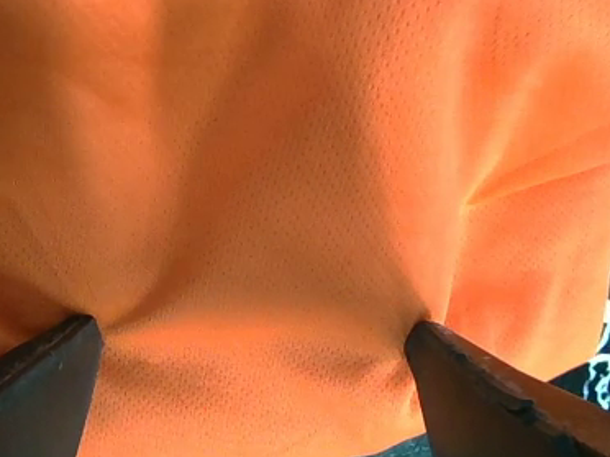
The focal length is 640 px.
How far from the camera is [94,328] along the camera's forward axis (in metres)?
0.137

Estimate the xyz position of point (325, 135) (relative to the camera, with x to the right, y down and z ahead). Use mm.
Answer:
(4, -17, 119)

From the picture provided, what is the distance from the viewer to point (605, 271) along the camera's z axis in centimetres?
17.7

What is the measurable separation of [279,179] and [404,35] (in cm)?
3.4

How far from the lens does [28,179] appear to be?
4.54 inches

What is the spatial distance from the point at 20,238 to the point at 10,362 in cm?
2.5

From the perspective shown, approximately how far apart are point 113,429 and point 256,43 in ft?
0.313

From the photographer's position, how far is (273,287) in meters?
0.135

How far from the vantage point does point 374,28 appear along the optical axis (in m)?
0.110

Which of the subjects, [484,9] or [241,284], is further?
[241,284]

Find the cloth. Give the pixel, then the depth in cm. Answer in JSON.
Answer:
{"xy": [225, 102], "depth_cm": 12.1}

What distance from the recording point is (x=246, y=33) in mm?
115

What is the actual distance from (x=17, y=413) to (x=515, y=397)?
0.262 feet

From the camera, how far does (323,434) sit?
0.163 meters

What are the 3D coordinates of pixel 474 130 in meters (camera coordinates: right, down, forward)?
(0.033, -0.019, 0.130)

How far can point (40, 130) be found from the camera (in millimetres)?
112

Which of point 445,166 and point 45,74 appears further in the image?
point 445,166

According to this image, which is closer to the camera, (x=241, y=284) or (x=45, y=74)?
(x=45, y=74)
